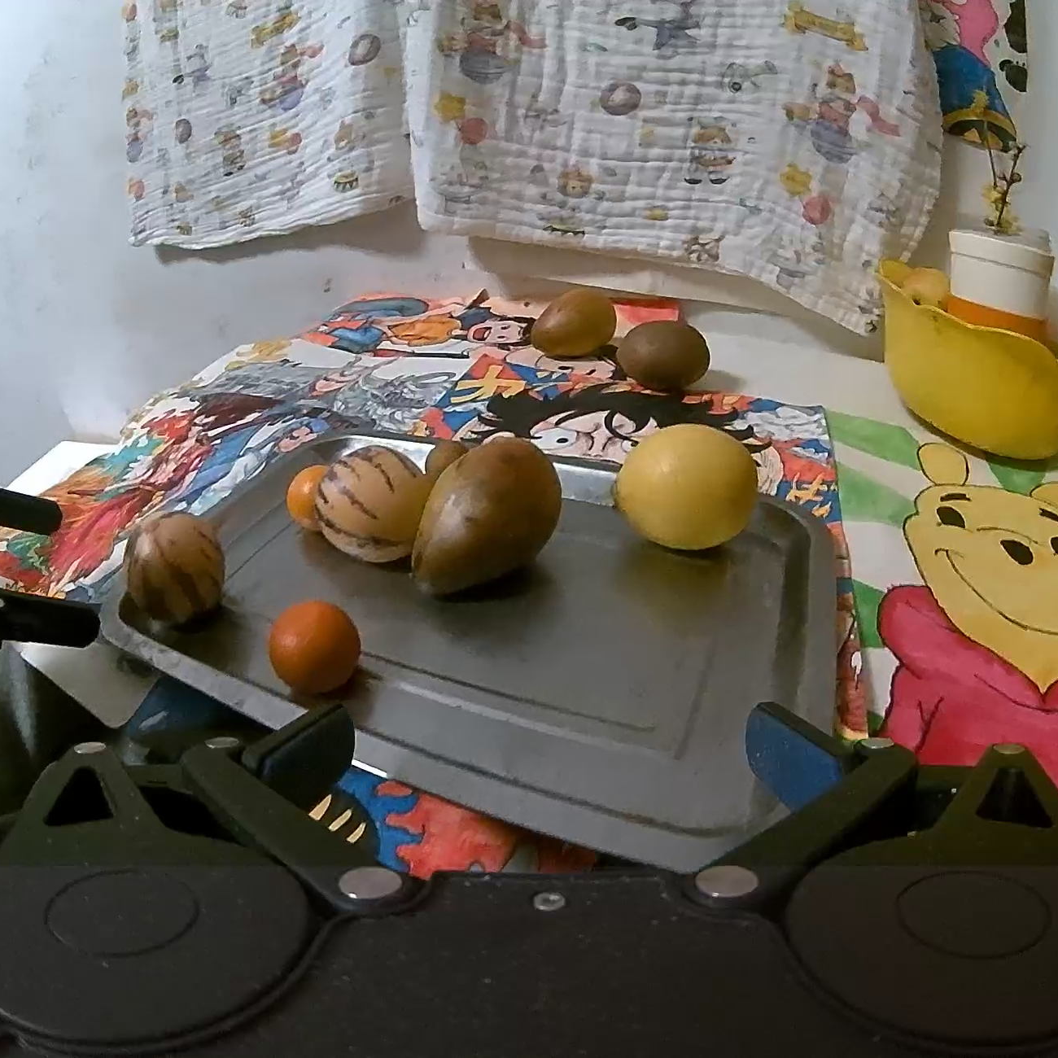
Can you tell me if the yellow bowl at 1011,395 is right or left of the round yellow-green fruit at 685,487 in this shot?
right
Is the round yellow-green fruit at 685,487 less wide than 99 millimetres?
yep
